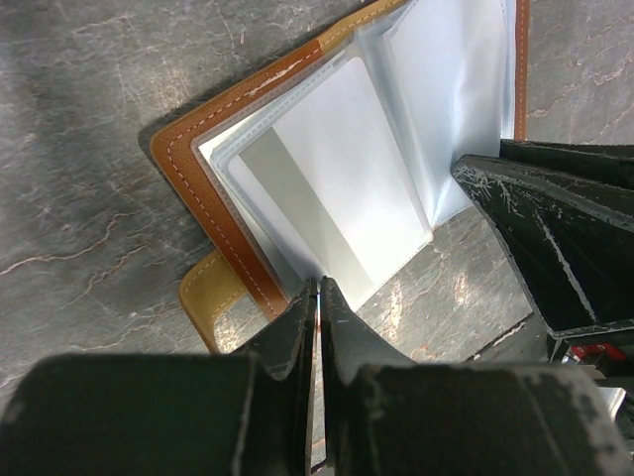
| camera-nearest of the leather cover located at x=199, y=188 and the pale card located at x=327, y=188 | The leather cover |
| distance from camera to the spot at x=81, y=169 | 96 millimeters |
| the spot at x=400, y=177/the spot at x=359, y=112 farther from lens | The spot at x=400, y=177 |
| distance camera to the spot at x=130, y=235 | 109 millimeters |
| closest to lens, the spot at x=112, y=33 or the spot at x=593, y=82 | The spot at x=112, y=33 |
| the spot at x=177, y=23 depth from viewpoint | 97 millimeters |
